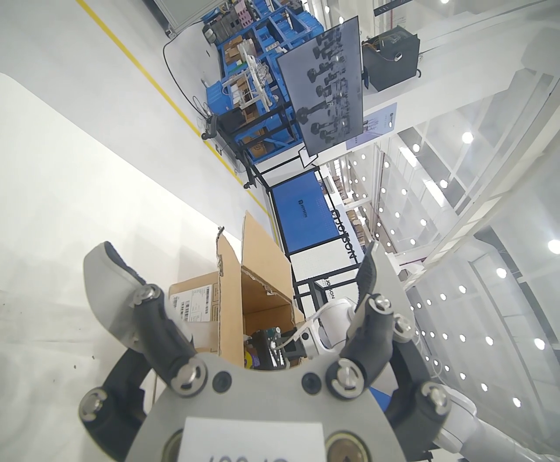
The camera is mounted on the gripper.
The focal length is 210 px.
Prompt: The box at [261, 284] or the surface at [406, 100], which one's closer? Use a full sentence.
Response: Looking at the surface at [406, 100] and the box at [261, 284], what sits nearer the lens is the box at [261, 284].

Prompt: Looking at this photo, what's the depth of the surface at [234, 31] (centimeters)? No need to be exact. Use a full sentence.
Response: In this image, the depth of the surface at [234, 31] is roughly 480 cm.

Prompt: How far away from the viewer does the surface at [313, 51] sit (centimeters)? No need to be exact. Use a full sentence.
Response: In this image, the depth of the surface at [313, 51] is roughly 195 cm.

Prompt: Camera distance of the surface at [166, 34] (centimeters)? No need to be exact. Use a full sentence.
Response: The surface at [166, 34] is at a depth of 239 cm.

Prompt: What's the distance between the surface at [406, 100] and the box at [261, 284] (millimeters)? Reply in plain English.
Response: Straight-line distance, the surface at [406, 100] to the box at [261, 284]: 4159 mm.

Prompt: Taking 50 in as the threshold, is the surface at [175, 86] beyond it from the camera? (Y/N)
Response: Y

